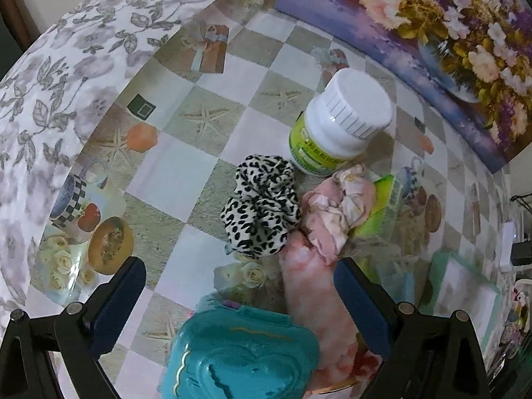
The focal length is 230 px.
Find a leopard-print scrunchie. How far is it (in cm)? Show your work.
Location: (262, 206)
Edges: (229, 196), (299, 221)
Span in the image = sqrt((299 - 229)**2 + (221 - 196)**2) = 74 px
Real span ~ 5.8 cm
Depth = focal length * real span / span in the image = 230 * 5.8 / 74 = 18.0 cm
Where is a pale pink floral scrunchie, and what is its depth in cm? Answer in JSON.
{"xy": [337, 206], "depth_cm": 18.2}
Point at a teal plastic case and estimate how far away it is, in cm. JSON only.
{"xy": [239, 361], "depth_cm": 9.5}
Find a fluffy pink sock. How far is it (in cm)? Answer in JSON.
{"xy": [315, 301], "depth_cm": 15.1}
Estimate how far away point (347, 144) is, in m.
0.152
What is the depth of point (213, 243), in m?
0.196
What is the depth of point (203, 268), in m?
0.190
